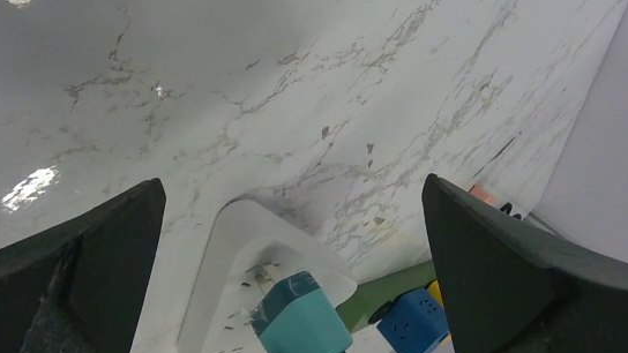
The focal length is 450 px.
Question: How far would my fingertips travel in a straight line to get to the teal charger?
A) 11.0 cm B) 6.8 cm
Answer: A)

